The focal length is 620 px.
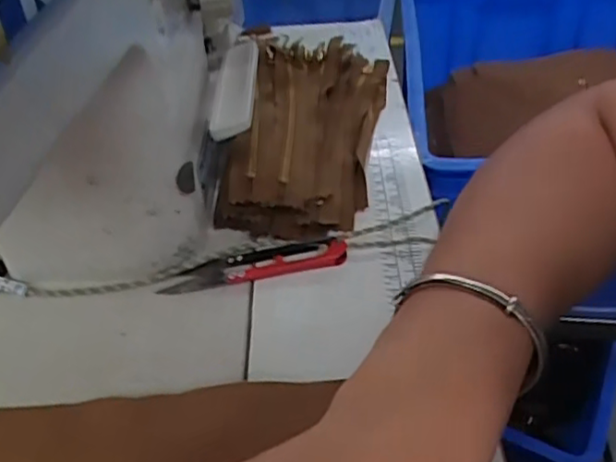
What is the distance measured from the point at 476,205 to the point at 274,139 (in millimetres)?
170

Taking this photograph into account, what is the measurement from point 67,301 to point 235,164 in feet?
0.42

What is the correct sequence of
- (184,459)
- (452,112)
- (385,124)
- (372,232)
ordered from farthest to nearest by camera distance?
(452,112) > (385,124) > (372,232) > (184,459)

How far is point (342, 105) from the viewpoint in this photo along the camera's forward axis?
467mm

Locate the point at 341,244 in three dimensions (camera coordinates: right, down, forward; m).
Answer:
(0.019, 0.008, 0.359)

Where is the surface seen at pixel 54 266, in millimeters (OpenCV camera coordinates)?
(-142, 20, 351)

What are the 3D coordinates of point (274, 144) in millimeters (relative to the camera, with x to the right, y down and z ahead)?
(-22, -57, 415)

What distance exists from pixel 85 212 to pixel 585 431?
2.367 ft

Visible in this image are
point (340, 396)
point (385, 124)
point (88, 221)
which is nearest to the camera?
point (340, 396)

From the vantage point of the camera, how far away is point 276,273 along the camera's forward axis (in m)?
0.35

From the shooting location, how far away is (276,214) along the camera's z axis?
0.38 m

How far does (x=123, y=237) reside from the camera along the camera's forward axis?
336 millimetres

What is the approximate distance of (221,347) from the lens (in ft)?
1.03

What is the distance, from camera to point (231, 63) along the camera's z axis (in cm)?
41.2

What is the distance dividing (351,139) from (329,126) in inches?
0.75

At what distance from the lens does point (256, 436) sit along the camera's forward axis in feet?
0.86

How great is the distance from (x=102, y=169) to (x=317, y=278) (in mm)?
127

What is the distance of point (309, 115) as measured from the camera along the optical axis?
45.4 centimetres

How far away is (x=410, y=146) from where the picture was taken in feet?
1.48

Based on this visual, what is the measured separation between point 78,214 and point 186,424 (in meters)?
0.13

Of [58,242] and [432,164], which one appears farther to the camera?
[432,164]

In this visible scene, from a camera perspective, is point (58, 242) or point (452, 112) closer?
point (58, 242)

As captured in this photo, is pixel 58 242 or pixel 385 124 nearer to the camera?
pixel 58 242
